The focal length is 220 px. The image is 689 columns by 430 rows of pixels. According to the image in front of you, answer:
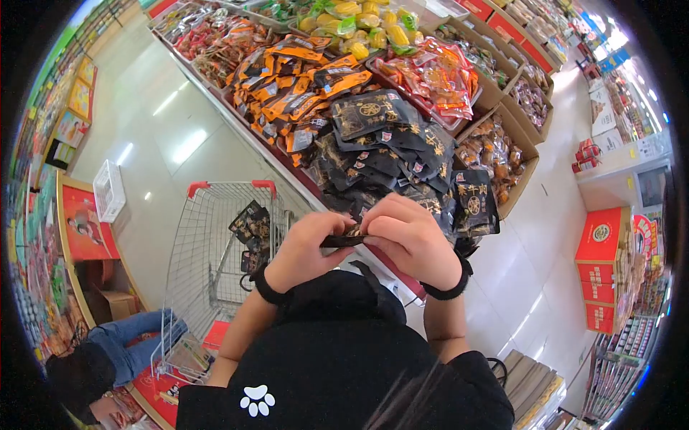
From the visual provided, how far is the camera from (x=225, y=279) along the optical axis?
0.87m

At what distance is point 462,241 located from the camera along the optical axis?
513 mm

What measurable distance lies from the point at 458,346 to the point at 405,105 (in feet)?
1.73

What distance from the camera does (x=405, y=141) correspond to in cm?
46.1

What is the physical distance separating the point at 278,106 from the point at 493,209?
0.61 meters

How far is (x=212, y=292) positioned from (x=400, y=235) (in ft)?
3.28

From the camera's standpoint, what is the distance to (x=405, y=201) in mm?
213

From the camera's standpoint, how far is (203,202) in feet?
2.51

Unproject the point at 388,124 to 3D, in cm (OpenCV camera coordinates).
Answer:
(10.0, -21.4, 45.3)

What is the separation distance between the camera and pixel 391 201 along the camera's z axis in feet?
0.70

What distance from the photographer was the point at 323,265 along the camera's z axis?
0.884ft

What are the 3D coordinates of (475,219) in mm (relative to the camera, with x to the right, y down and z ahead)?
(338, -2, 494)

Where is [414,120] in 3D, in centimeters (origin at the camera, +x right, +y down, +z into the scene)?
(16.7, -23.3, 46.3)

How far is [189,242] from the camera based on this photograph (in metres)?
0.69

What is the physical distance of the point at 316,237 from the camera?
0.834ft
